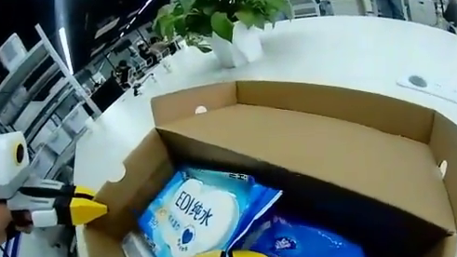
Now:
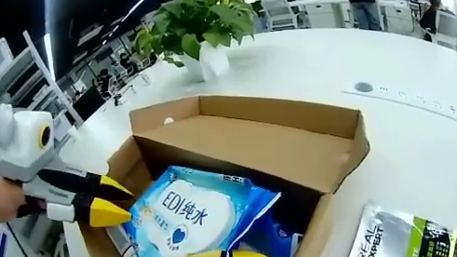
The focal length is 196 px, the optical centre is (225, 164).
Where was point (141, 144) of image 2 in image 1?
[165, 139]
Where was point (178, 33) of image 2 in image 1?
[205, 12]
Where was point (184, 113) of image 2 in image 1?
[219, 101]
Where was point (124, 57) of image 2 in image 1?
[143, 48]
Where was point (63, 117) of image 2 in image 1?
[81, 109]
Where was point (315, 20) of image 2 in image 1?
[338, 9]
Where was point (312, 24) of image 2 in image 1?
[335, 14]
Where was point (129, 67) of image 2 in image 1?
[149, 58]
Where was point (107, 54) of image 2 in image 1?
[125, 46]
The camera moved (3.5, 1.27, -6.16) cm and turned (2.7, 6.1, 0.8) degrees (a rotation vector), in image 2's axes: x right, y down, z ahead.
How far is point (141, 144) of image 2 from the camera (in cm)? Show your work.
In image 1: (165, 139)
Lens distortion: too large to triangulate
Estimated depth ≈ 29.1 cm
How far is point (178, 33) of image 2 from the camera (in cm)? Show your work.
In image 1: (205, 12)
Lens distortion: too large to triangulate
Estimated depth ≈ 43.0 cm
